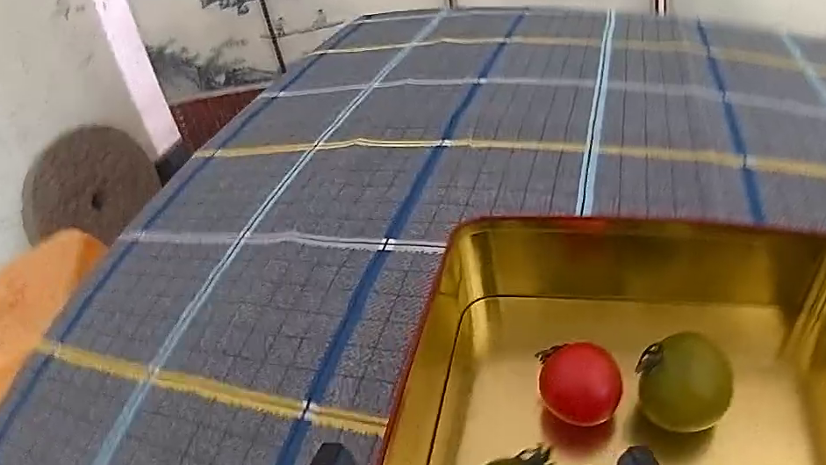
(1) To keep the grey disc from colliding with the red tomato at [579, 382], which sideways direction in the image should it not be moved, right or left?
Solution: right
(2) Would a depth camera at this viewpoint give the red tomato at [579, 382] a lesser depth reading than the grey disc?
Solution: yes
(3) Using screen coordinates where y increases downward, is the dy needed to move a cursor from the red tomato at [579, 382] to the grey disc negative or positive?
Solution: negative
(4) If a scanner read the photo column by column starting from the right, which would it reach first: the grey disc or the red tomato at [579, 382]?
Solution: the red tomato
(5) Taking the top-left corner as the origin, which would have the minimum y pixel coordinate, the grey disc or the red tomato at [579, 382]?
Solution: the grey disc
(6) With equal real widths, which would appear narrower in the image: the red tomato at [579, 382] or the grey disc?
Solution: the grey disc
